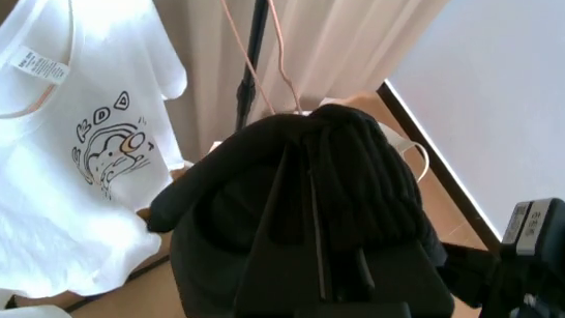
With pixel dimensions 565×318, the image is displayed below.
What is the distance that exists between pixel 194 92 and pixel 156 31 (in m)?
0.306

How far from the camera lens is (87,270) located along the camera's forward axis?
554 mm

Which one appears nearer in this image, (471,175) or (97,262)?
(97,262)

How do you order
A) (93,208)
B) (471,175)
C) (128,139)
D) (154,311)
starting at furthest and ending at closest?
(471,175) > (154,311) > (128,139) > (93,208)

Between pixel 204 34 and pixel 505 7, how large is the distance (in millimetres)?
998

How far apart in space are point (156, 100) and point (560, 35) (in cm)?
115.8

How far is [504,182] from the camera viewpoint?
52.51 inches

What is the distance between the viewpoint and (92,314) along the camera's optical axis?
113.3cm

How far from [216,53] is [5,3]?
60.5 cm

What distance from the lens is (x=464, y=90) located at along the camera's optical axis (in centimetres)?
132.6

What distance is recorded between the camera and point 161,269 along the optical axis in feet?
4.026

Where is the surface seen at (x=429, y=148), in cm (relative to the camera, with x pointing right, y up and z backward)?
(71.4, 5.1, -160.1)

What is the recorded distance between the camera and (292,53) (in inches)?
41.31

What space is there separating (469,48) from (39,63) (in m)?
1.337

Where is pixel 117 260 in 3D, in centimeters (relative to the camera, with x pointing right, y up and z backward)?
(-35.4, -21.8, -74.1)

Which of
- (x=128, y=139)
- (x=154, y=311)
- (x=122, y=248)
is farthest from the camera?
(x=154, y=311)

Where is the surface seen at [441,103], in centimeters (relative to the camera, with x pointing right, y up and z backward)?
(70.0, 24.7, -145.1)

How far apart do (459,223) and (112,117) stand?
1542 mm

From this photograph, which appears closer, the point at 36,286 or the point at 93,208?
the point at 36,286

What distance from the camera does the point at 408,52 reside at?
1.484 metres

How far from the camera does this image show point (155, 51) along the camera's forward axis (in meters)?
0.609

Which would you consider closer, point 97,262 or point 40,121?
point 40,121

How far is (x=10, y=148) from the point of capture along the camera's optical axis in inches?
13.69
